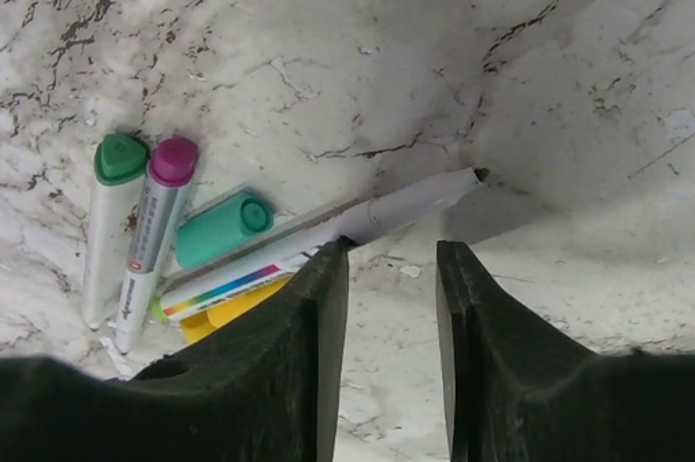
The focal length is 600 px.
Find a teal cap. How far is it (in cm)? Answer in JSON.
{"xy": [237, 218], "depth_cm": 15.4}
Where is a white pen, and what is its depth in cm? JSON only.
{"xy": [379, 216], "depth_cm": 14.7}
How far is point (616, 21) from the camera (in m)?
0.104
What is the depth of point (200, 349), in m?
0.082
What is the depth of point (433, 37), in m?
0.113
